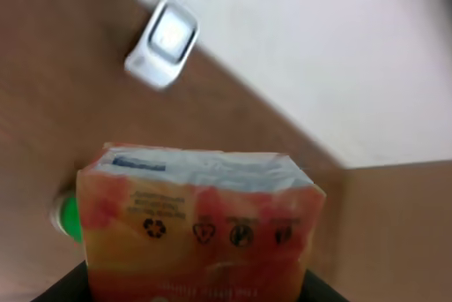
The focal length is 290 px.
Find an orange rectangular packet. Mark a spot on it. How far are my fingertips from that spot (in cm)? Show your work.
Where the fingertips would meet: at (186, 260), depth ≈ 9.5 cm
Orange rectangular packet: at (199, 217), depth ≈ 6.2 cm
Forward = object depth − fingertip depth = 6.2 − 9.5 = -3.3 cm
Right of the fingertips ≈ 0.3 cm
Down from the fingertips ≈ -2.1 cm
Total distance = √(forward² + right² + down²) = √((-3.3)² + 0.3² + (-2.1)²) = 3.9 cm
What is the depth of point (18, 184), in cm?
40.5
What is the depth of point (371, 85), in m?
0.576
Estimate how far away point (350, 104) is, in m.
0.657
